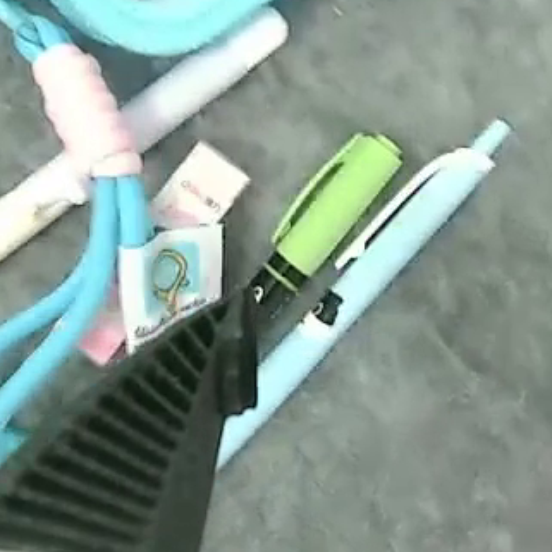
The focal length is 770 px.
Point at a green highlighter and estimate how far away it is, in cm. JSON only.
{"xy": [331, 203], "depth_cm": 20.2}
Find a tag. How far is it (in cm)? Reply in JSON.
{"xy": [208, 184], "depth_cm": 19.1}
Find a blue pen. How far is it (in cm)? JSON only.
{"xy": [437, 190], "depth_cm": 20.9}
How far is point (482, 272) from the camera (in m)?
0.215
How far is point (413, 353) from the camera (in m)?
0.214
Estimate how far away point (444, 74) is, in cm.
21.1
